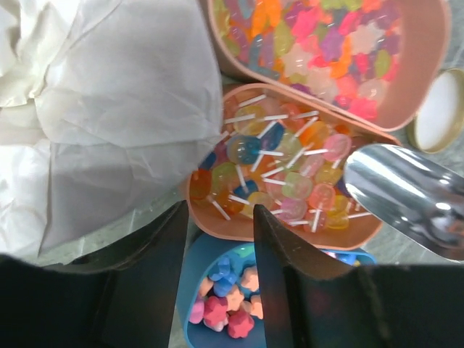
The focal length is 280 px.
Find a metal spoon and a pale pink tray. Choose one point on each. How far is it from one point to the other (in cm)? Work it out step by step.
Metal spoon: at (411, 192), depth ≈ 19.9 cm
Pale pink tray: at (425, 18), depth ≈ 21.6 cm
Offset across the image ≈ 13.4 cm
Depth offset = 21.6 - 19.9 = 1.7 cm
Straight-line distance = √(offset across the image² + depth offset²) = √(13.4² + 1.7²) = 13.5 cm
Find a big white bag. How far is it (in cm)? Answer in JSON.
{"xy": [112, 114], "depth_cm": 7.6}
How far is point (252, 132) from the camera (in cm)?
20.0
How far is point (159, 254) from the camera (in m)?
0.090
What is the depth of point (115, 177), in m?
0.083
